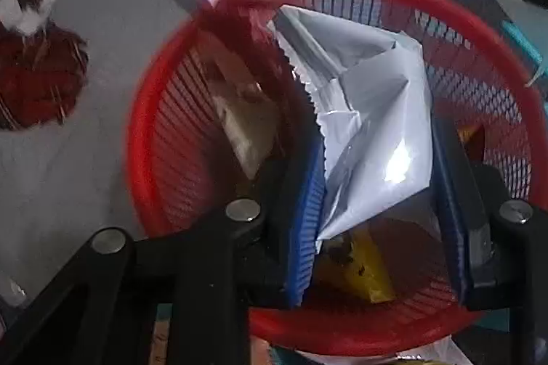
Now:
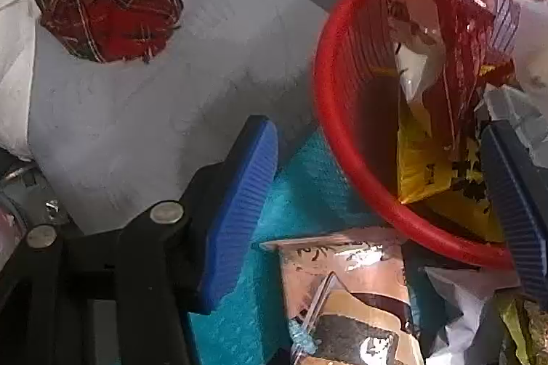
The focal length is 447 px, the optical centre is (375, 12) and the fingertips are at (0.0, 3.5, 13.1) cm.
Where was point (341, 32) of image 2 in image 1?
[148, 103]
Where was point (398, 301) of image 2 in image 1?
out of view
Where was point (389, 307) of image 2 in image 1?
out of view
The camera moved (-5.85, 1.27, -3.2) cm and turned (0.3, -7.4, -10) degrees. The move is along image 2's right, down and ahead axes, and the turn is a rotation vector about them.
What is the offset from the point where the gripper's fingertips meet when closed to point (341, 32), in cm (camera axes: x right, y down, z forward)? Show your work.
Match in image 1: (148, 103)
Lens distortion: too large to triangulate
Estimated depth ≈ 20.9 cm
Right of the camera = (x - centre x) × depth / focal length = (341 - 375) × 20.9 / 447 = -1.6 cm
Down from the camera = (y - centre y) × depth / focal length = (32 - 12) × 20.9 / 447 = 0.9 cm
Offset = (right, down, depth) - fingertips = (-1.6, 0.9, 20.9) - (0.0, 3.5, 13.1) = (-1.6, -2.6, 7.8) cm
Between the fingers? no
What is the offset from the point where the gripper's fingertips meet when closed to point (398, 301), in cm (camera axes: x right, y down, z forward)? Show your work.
Match in image 1: out of view, so can't triangulate
Estimated depth ≈ 16.0 cm
Right of the camera ≈ 1.0 cm
Down from the camera ≈ 12.2 cm
Offset = (right, down, depth) - fingertips = (1.0, 12.2, 16.0) - (0.0, 3.5, 13.1) = (1.0, 8.7, 2.9) cm
Between the fingers? no
